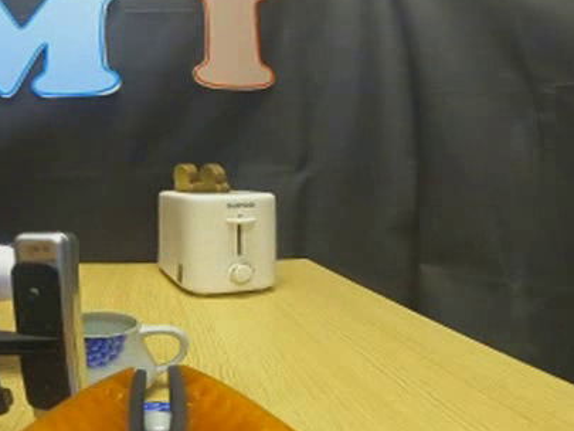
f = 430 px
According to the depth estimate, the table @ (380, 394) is thirty centimetres from the camera.
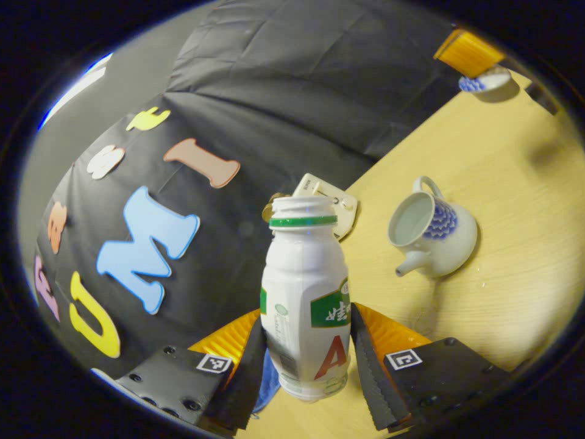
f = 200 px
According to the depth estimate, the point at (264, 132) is seventy-five centimetres from the camera.
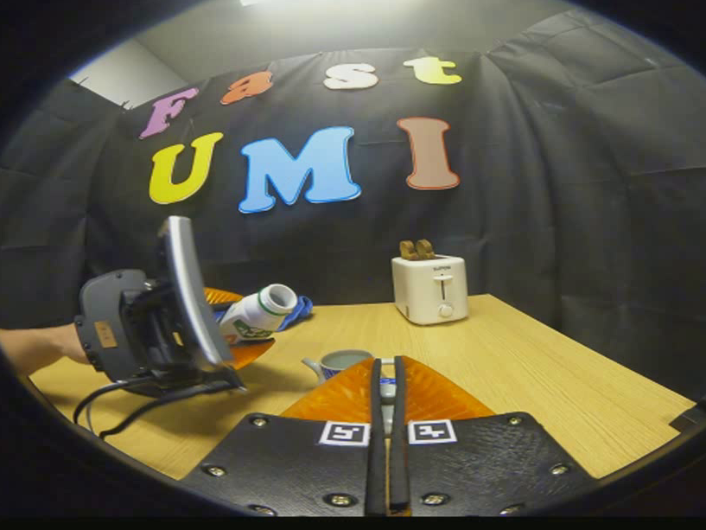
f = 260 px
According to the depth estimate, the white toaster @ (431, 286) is fifty-one centimetres from the camera.
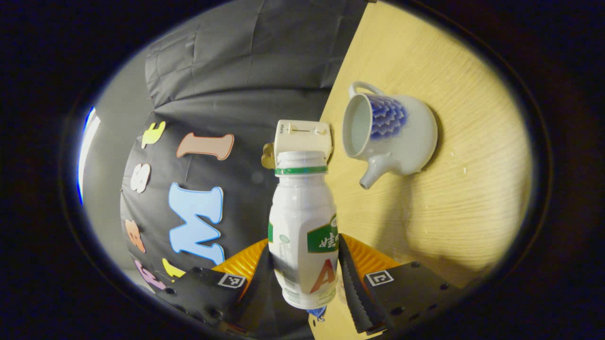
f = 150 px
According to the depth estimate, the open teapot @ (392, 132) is nine centimetres from the camera.
